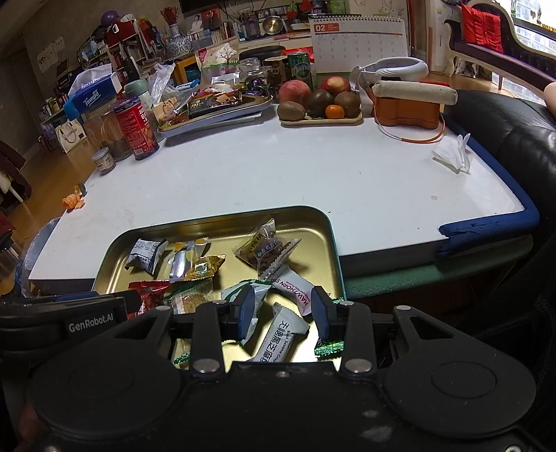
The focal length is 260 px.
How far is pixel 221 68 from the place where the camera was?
2.373 ft

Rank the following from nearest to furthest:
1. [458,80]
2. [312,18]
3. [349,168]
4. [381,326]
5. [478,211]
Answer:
[381,326] < [478,211] < [349,168] < [312,18] < [458,80]

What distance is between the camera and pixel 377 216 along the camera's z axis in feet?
1.073

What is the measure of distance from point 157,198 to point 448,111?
673mm

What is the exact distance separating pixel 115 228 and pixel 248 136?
0.339 m

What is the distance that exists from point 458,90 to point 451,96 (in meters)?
0.175

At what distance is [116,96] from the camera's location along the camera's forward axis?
52.8cm

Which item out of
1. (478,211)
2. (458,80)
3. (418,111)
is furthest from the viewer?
(458,80)

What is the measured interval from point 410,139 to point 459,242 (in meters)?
0.266

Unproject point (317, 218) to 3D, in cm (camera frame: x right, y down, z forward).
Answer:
(3.9, -1.0, 30.6)

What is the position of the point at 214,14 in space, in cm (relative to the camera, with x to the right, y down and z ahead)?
(-76.3, -231.6, 203.3)

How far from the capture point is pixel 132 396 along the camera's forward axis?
3.9 cm

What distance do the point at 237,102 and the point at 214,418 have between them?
63.3 cm

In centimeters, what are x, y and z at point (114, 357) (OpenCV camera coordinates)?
(-4.4, 3.4, 5.1)

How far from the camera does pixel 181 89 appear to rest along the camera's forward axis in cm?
91.4

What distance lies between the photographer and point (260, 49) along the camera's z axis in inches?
65.60

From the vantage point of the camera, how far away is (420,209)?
0.322 m

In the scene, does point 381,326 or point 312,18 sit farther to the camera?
point 312,18

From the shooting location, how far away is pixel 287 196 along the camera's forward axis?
38.0 centimetres

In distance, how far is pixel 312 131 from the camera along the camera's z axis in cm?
51.8

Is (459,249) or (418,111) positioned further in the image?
(418,111)

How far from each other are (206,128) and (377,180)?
0.461m

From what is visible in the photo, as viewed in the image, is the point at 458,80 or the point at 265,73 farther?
the point at 458,80
